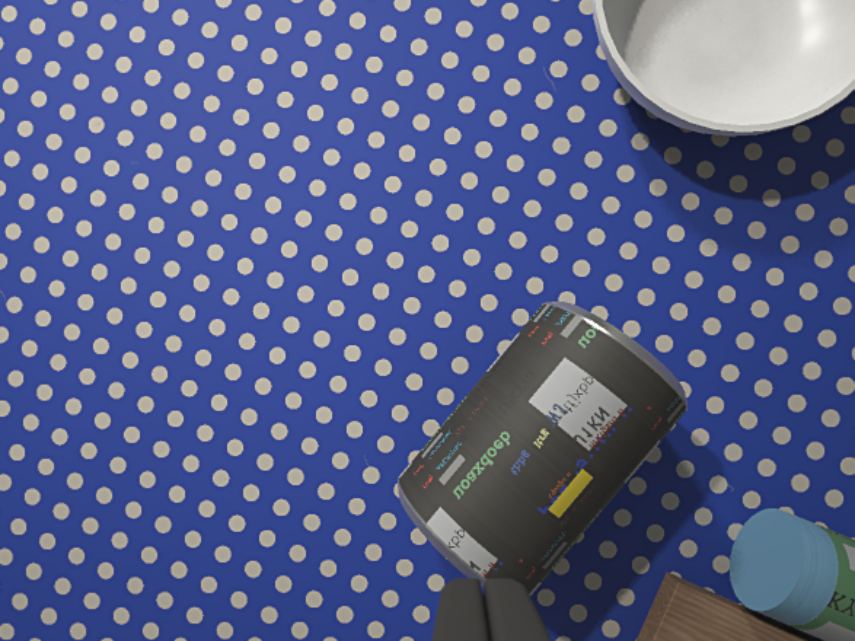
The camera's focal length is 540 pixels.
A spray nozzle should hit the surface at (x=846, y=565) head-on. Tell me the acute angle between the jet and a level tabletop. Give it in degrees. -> Roughly 57 degrees.
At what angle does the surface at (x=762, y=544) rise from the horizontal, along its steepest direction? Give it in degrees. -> Roughly 90 degrees.
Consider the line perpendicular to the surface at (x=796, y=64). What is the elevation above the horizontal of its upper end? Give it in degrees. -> Roughly 53 degrees.
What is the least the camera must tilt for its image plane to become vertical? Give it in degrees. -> Roughly 87 degrees.
